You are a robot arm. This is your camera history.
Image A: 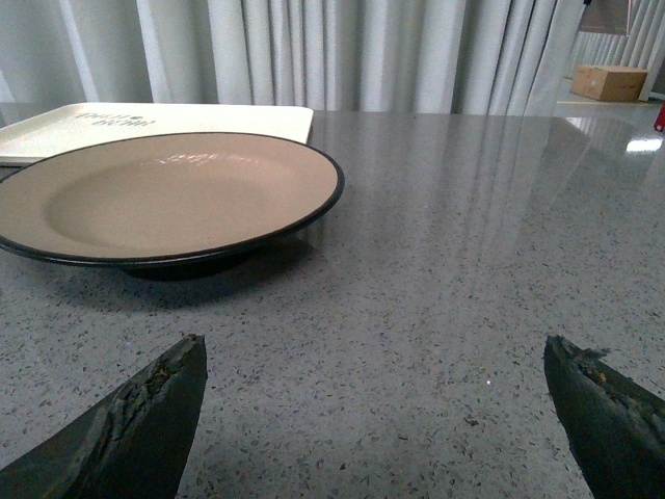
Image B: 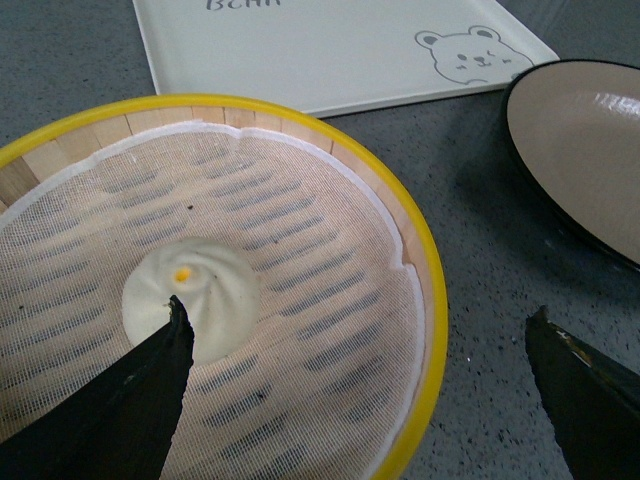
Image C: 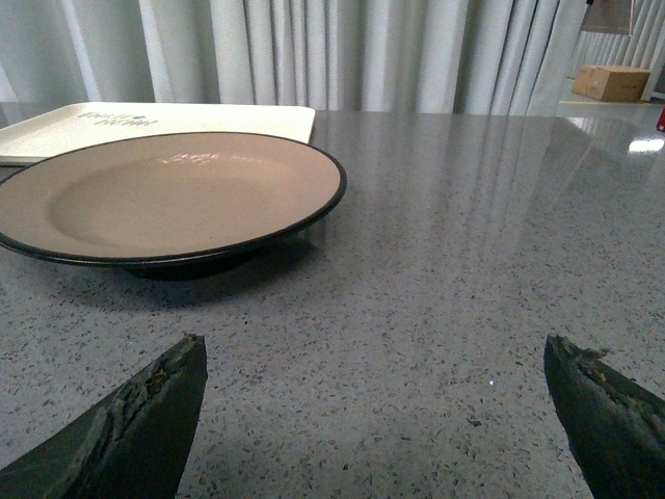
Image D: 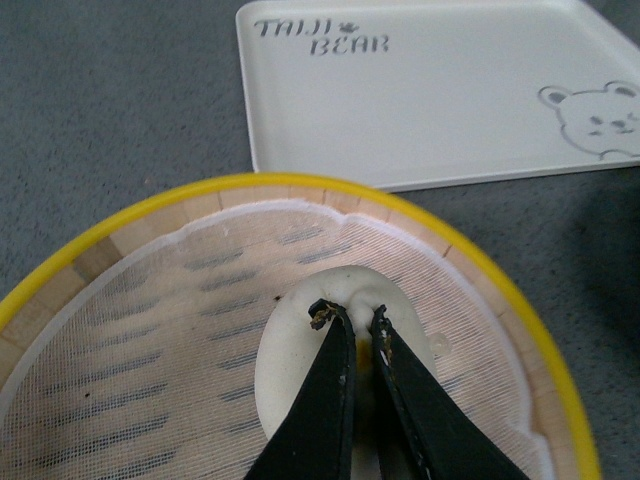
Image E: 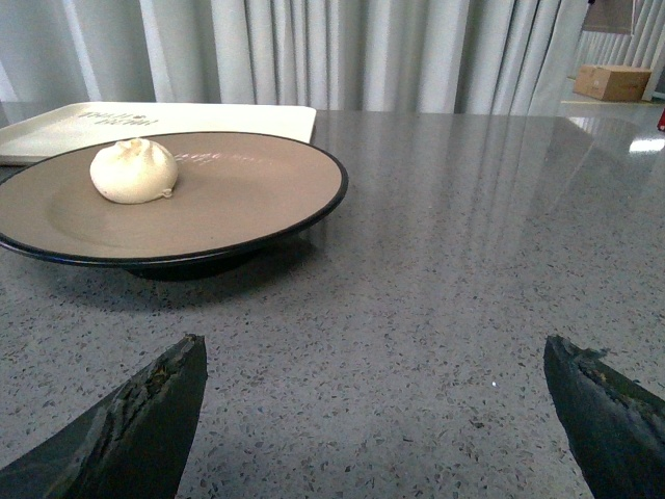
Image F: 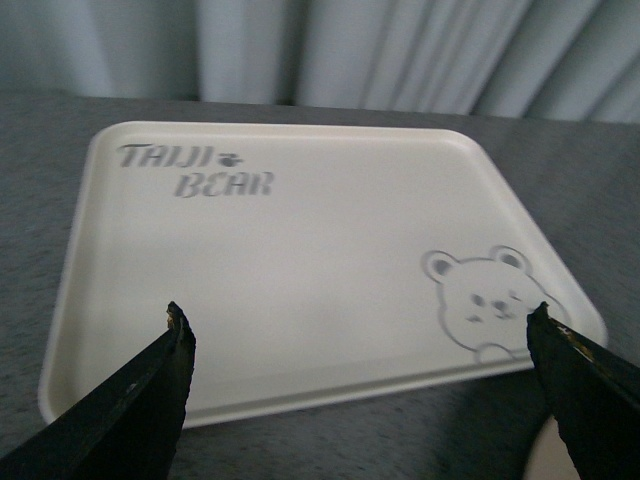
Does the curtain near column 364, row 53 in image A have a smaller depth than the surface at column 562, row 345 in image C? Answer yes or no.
No

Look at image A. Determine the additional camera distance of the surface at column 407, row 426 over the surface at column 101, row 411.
9.8 cm

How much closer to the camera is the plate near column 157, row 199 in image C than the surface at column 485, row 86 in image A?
38.1 cm

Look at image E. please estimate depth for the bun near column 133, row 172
28.0 cm

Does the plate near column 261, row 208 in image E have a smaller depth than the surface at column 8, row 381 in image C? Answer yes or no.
No

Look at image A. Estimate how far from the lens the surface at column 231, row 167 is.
35.0 cm

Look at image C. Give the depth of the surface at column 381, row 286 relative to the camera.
25.6 cm

